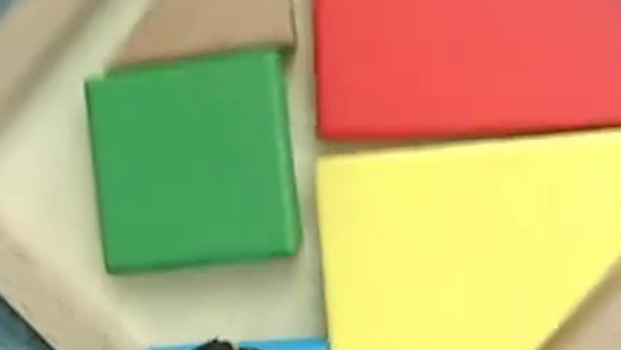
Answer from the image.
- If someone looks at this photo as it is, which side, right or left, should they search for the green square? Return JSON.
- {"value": "left"}
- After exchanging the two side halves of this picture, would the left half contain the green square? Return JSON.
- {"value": "no"}
